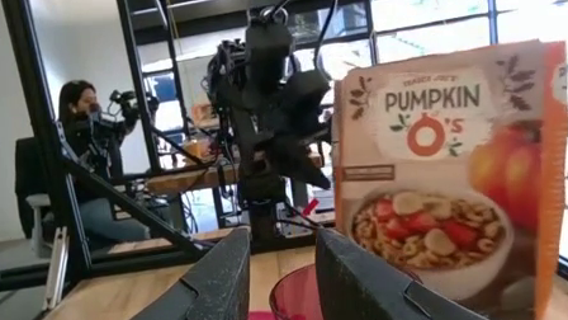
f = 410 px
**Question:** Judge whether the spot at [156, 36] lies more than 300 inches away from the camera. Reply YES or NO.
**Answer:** NO

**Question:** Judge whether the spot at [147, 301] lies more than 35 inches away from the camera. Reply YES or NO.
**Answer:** NO

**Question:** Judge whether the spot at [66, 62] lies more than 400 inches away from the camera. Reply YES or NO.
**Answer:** NO

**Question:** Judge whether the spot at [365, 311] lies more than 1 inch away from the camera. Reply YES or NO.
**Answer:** YES

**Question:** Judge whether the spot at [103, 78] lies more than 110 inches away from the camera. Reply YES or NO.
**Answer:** YES

